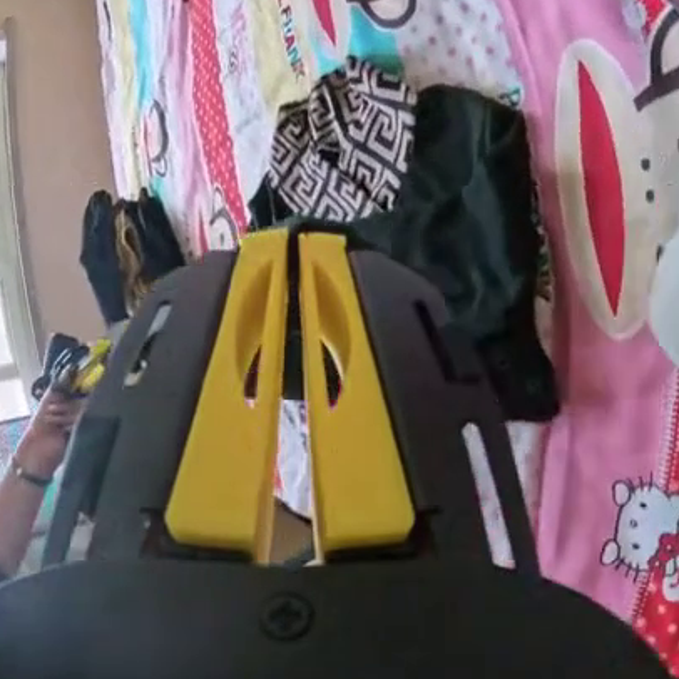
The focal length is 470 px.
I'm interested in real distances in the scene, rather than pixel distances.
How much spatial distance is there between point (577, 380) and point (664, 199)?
14.8cm

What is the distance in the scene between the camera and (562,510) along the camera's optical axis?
1.200 feet

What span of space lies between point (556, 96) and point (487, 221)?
0.109 meters

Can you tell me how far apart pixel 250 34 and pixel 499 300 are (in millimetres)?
474

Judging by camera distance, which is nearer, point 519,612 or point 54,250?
point 519,612

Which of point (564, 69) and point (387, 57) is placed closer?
point (564, 69)

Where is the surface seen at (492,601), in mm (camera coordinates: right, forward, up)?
(19, 53, -33)

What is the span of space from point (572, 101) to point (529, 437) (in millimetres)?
266

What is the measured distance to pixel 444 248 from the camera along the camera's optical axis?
1.297 feet

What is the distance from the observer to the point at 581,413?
1.128ft

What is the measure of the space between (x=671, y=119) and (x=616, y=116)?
0.040m

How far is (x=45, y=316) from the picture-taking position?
1384mm

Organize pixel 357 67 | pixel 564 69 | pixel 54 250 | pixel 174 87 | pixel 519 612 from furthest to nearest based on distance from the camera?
pixel 54 250
pixel 174 87
pixel 357 67
pixel 564 69
pixel 519 612

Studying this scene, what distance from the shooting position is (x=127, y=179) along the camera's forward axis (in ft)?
3.462

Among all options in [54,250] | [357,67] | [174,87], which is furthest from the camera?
[54,250]

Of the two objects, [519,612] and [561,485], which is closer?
[519,612]

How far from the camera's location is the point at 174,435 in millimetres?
72

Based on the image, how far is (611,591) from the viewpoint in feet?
1.072

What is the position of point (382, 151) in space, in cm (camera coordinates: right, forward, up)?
(4.2, 41.2, 17.3)

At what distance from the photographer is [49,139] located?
51.47 inches

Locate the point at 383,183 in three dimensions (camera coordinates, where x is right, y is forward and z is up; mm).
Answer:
(44, 426, 146)

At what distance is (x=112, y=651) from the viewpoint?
0.044m

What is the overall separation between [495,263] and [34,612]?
1.199 ft
